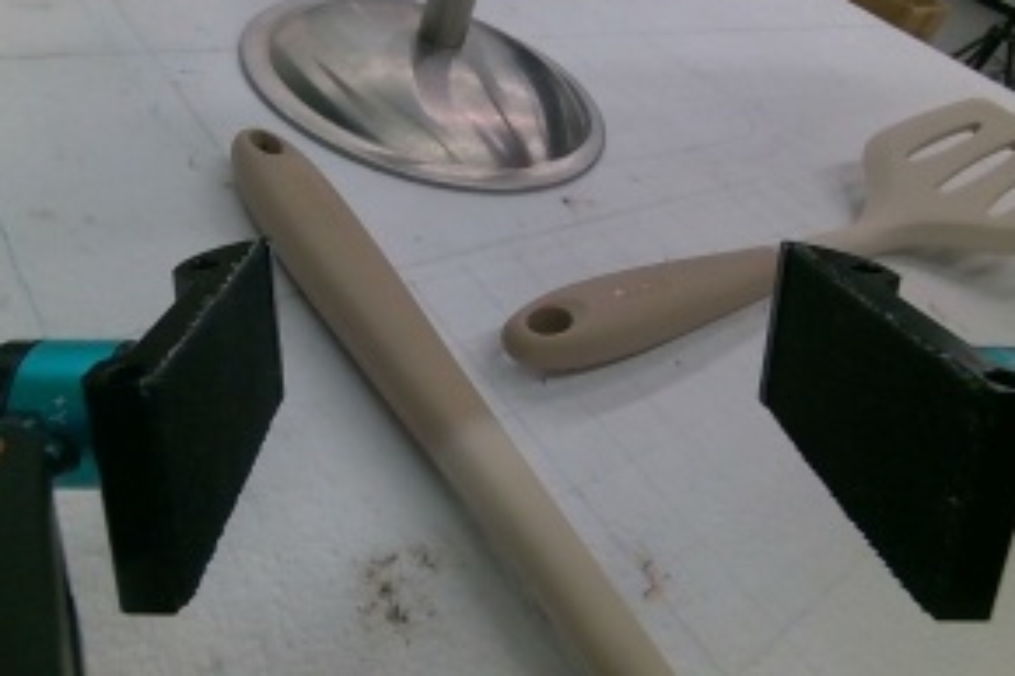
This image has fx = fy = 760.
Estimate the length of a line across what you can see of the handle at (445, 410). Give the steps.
Real size: about 1.6 cm
Edge pixels: (415, 432), (474, 389)
Size in the image = sqrt((474 - 415)^2 + (432 - 389)^2) = 73 px
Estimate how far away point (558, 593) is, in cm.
13.8
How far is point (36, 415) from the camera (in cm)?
7.1
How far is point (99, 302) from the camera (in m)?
0.18
